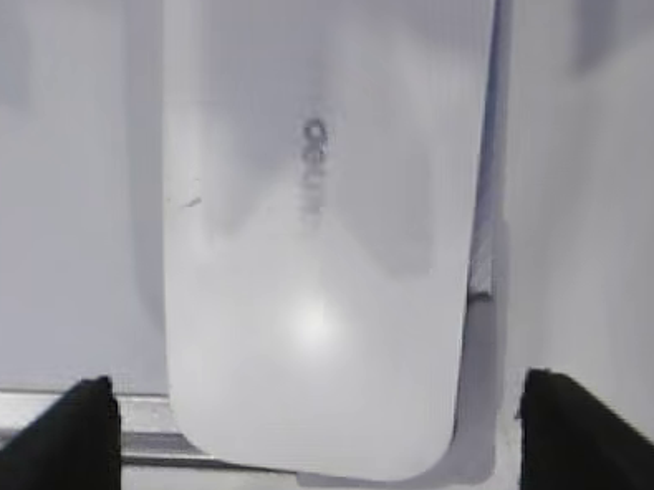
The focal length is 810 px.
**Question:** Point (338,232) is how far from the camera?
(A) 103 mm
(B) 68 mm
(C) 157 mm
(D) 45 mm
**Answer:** (C)

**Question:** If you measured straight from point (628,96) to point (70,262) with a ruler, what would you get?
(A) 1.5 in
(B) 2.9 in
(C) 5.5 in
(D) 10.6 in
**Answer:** (C)

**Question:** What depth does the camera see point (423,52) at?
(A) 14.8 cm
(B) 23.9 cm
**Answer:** (A)

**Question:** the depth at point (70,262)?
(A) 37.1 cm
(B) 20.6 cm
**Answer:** (B)

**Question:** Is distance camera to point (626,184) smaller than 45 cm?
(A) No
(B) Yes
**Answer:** (B)

